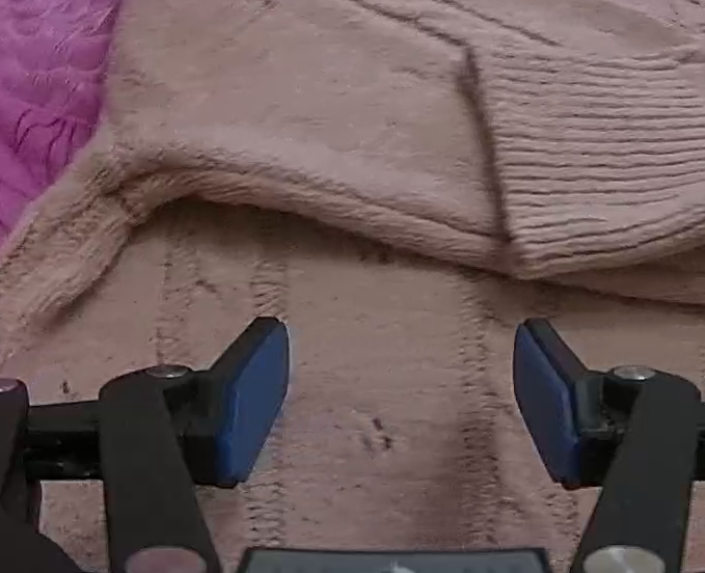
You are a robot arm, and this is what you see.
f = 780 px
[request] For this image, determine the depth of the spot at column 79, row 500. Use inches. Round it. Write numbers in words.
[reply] Six inches.
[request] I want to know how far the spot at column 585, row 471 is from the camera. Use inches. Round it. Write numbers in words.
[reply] Four inches.
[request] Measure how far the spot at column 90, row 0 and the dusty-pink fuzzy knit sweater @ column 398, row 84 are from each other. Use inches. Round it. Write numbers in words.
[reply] Four inches.
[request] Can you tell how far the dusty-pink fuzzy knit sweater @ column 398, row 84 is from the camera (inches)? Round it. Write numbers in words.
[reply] Nine inches.
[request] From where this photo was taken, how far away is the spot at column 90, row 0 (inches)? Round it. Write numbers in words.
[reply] Nine inches.
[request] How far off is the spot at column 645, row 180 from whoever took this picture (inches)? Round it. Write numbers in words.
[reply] Eight inches.
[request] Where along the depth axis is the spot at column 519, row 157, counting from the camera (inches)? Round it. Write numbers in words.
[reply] Eight inches.
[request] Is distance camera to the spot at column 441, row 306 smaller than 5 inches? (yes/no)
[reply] No.
